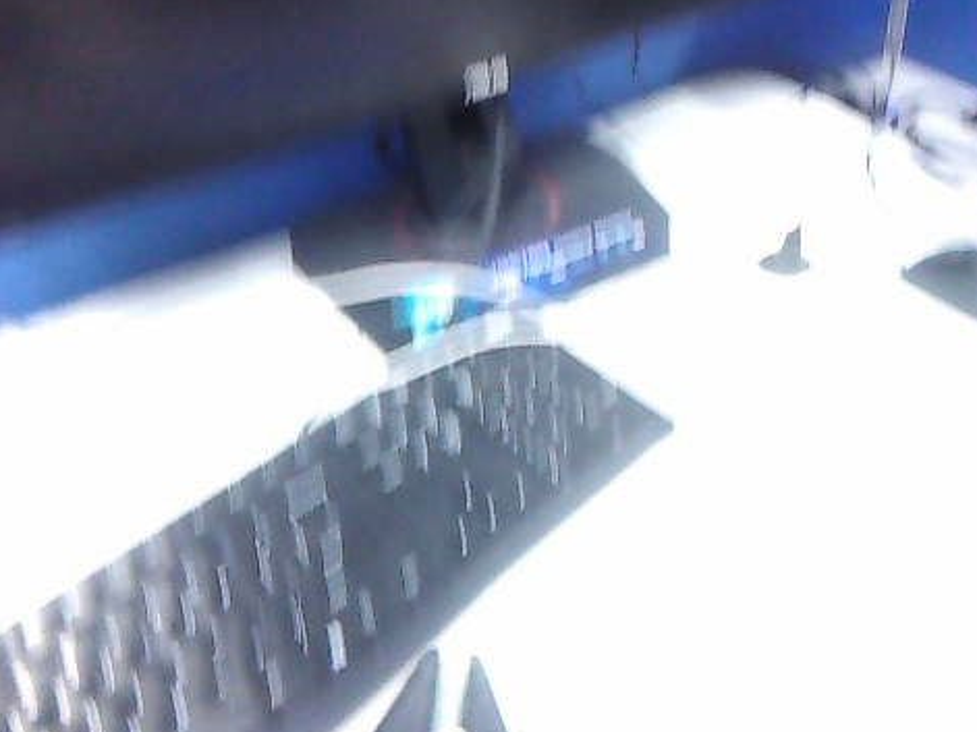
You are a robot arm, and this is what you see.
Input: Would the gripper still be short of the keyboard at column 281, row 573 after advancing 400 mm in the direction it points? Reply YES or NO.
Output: NO
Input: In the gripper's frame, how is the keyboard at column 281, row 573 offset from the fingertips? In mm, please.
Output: Left: 115 mm, down: 250 mm and forward: 252 mm
